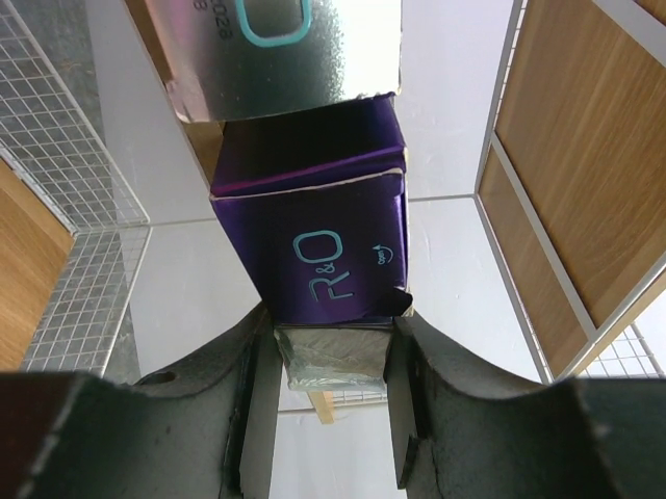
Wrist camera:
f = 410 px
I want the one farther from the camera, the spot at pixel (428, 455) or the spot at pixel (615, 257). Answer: The spot at pixel (615, 257)
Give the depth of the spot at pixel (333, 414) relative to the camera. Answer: 26.6 cm
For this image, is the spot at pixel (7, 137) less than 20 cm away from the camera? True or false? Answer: False
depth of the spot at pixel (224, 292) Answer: 51.9 cm
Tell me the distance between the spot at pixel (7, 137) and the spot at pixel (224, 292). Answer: 27.0 cm
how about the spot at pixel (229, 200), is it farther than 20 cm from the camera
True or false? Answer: False
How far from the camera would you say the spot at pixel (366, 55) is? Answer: 6.5 cm
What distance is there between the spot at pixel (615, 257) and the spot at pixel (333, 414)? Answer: 18.7 cm
